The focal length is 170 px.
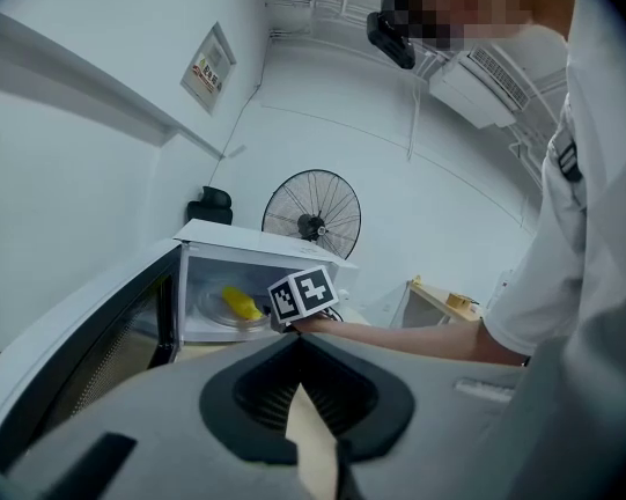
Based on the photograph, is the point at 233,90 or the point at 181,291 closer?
the point at 181,291

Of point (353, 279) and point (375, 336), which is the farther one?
point (353, 279)

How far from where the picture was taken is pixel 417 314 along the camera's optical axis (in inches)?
78.35

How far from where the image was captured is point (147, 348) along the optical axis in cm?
18.2

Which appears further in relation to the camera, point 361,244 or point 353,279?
point 361,244

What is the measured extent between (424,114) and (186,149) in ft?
7.96

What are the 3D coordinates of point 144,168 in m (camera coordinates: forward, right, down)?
(0.709, -0.995, -0.496)

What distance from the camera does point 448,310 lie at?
122.0 centimetres

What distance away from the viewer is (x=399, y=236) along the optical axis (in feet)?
5.84

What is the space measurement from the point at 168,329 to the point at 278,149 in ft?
5.59

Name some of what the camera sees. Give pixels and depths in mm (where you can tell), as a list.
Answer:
- white microwave (270, 242)
- glass plate (212, 316)
- yellow corn (240, 302): 417 mm
- fan (314, 214)

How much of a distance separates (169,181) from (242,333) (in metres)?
1.14

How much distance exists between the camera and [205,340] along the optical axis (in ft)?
1.09

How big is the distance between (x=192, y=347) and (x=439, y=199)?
236.8 centimetres

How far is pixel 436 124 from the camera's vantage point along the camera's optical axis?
1.59 m

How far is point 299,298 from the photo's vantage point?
0.779ft

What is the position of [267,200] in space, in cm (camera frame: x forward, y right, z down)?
(159.6, -42.7, -47.4)

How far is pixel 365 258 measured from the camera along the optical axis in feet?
5.88
